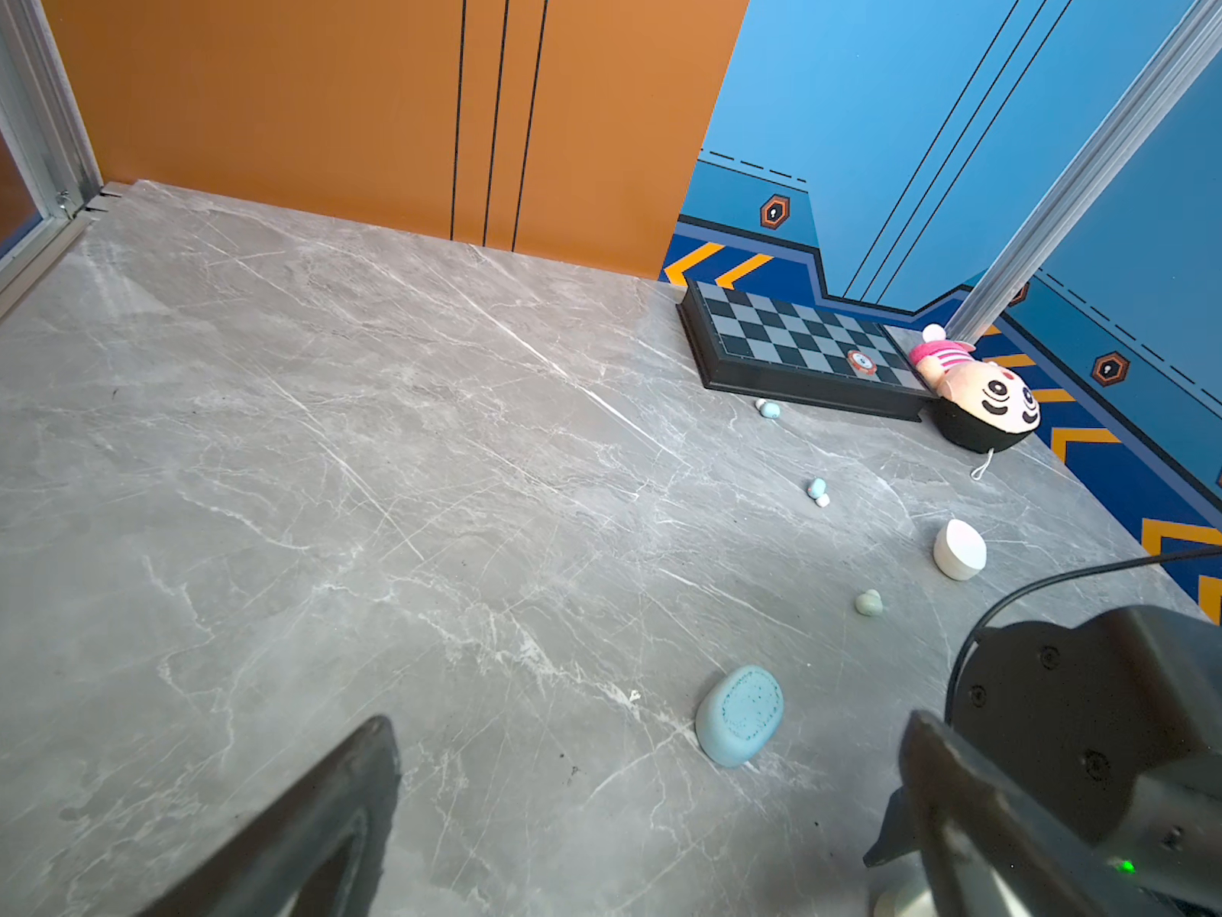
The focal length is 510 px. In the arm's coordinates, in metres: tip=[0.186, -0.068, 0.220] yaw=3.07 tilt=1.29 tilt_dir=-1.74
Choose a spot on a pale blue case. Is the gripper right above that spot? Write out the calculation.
Pale blue case: pixel (738, 713)
Going straight down, the gripper lands: below the picture
Error right in the picture ≈ 0.120 m
Error up in the picture ≈ 0.087 m
Picture right, in the arm's axes = (cos(yaw), sin(yaw)) = (cos(3.07), sin(3.07)) = (-0.997, 0.072)
Picture up, in the arm's axes = (-sin(yaw), cos(yaw)) = (-0.072, -0.997)
Move = error right × picture right + error up × picture up = 0.120 × (-0.997, 0.072) + 0.087 × (-0.072, -0.997) = (-0.126, -0.078) m
Goal = tip + move = (0.186, -0.068) + (-0.126, -0.078) = (0.060, -0.146) m
Distance to move = √((-0.126)² + (-0.078)²) = 0.148 m
Lined up (within 0.02 m)? 0.148 ≥ 0.02, so no
